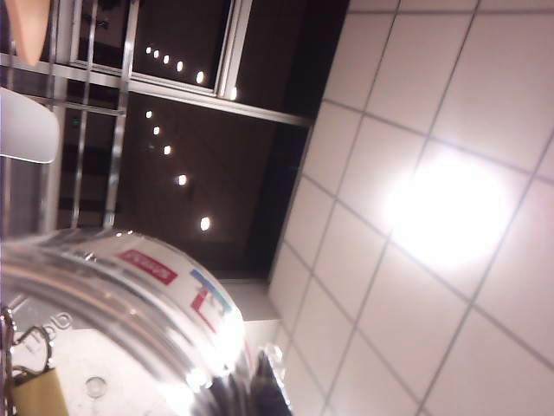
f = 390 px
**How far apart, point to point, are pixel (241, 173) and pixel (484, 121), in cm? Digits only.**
195.4

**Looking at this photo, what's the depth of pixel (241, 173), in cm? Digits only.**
321.1

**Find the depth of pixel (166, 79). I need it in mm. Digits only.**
2725

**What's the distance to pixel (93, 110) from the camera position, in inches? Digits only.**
101.9

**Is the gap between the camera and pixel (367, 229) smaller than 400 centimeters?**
Yes

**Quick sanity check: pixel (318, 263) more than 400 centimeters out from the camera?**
No

